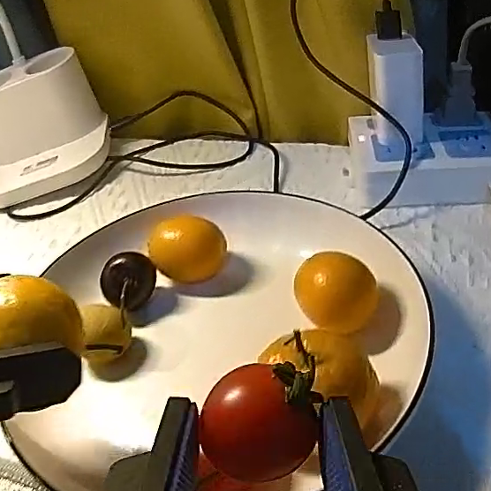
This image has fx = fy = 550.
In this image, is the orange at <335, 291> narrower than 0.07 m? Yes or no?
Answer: yes
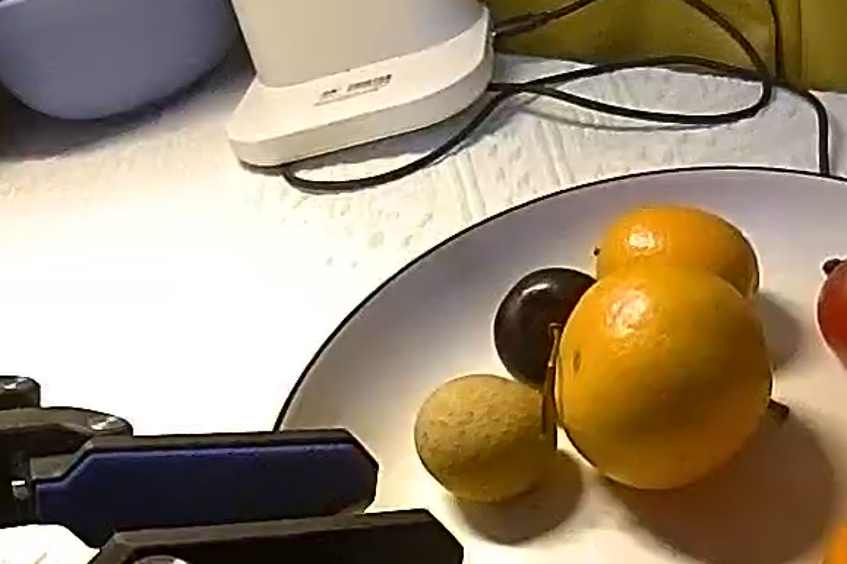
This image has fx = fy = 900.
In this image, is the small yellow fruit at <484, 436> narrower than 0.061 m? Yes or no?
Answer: yes
